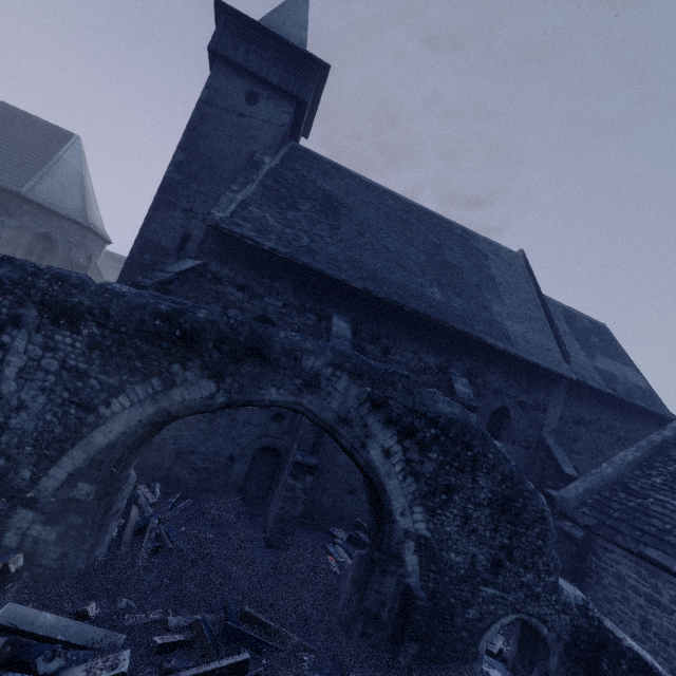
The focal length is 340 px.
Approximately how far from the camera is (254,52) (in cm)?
1230

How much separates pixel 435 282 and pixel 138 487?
1092cm

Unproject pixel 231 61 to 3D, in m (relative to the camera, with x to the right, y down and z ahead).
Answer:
(-3.81, -9.91, 12.12)

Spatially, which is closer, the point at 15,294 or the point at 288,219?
the point at 15,294

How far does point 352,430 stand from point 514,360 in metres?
8.65

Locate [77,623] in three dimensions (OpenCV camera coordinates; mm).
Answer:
(-3226, 3540, 4188)

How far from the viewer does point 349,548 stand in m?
9.20

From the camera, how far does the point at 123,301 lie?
5305 millimetres

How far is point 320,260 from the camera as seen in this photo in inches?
403

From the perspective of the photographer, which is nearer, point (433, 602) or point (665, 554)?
point (433, 602)

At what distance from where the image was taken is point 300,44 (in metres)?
13.8

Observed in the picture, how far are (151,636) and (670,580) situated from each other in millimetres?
10447

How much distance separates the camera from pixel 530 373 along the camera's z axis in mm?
12109

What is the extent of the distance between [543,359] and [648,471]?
14.0 feet

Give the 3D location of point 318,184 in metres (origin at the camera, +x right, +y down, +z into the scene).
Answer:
(-0.76, -5.98, 13.15)

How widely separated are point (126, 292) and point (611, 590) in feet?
42.2

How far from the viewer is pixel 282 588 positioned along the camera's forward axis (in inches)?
244

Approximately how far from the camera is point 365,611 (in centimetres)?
568

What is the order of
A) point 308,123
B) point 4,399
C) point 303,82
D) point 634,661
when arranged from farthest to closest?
1. point 308,123
2. point 303,82
3. point 634,661
4. point 4,399

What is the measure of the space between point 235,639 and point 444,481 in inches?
157

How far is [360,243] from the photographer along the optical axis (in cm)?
1184

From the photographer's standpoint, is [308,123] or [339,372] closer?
[339,372]

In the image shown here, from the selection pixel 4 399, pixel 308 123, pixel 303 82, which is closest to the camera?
pixel 4 399
